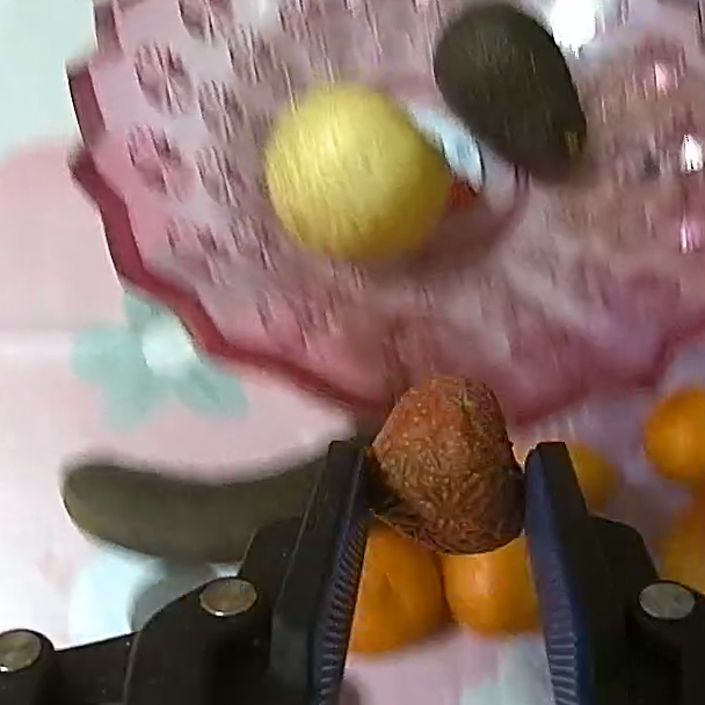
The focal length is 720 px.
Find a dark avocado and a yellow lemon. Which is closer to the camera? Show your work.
Dark avocado: at (510, 92), depth ~ 28.1 cm
Yellow lemon: at (354, 173), depth ~ 22.8 cm
Depths: 22.8 < 28.1
Answer: yellow lemon
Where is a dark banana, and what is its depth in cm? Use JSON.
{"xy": [162, 503], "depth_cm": 19.8}
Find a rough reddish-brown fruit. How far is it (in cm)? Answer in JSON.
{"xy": [447, 469], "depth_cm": 11.7}
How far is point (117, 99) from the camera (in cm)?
23.6
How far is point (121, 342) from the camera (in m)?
0.257
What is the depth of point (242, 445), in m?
0.249
